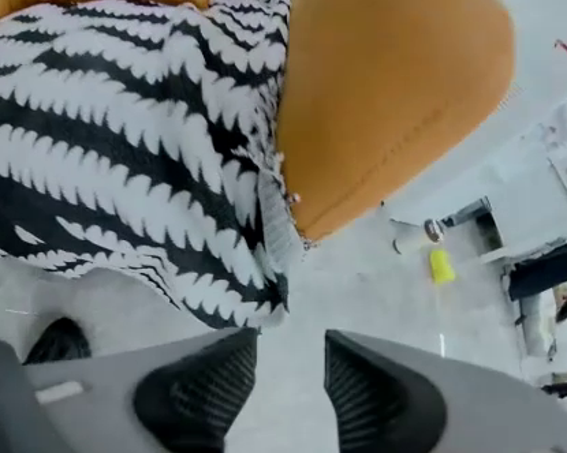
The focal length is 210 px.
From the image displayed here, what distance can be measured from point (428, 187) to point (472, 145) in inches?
9.01

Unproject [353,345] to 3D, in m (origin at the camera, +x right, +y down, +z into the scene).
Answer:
(0.031, 0.054, 0.083)

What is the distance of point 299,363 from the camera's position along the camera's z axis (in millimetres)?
472

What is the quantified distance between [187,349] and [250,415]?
50.0 cm

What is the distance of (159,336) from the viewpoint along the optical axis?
388 millimetres

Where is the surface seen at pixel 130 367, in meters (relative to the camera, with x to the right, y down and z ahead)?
(-0.048, 0.044, 0.048)

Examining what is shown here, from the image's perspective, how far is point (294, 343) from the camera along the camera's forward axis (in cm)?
48.9

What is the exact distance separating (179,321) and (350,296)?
48.9 cm

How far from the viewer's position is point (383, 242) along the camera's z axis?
0.809 metres

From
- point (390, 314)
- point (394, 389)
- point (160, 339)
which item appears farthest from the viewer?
point (390, 314)

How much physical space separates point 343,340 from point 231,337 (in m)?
0.054

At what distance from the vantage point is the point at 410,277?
2.665ft

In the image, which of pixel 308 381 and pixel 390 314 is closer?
pixel 308 381

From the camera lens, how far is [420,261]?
90.4 cm

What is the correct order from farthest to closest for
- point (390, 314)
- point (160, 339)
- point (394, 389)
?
point (390, 314) → point (160, 339) → point (394, 389)

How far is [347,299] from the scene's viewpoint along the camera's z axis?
1.990ft

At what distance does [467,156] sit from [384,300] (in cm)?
60.3

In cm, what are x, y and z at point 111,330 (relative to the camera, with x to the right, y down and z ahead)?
(-37.8, 22.7, 34.9)

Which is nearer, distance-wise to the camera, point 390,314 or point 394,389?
point 394,389

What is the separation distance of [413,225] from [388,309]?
1.544 feet

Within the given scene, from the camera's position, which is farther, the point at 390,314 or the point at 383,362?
the point at 390,314

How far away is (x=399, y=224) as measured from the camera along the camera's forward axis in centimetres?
93.6

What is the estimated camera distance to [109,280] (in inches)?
15.09
